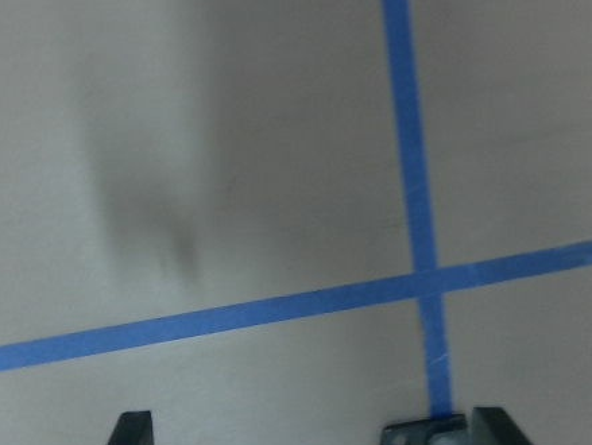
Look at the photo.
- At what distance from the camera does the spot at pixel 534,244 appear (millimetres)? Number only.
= 253
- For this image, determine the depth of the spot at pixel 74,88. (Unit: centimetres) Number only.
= 22
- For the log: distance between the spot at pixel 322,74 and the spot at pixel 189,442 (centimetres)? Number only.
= 15
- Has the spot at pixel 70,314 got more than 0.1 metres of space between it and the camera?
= Yes
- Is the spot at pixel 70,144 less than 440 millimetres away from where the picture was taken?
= Yes
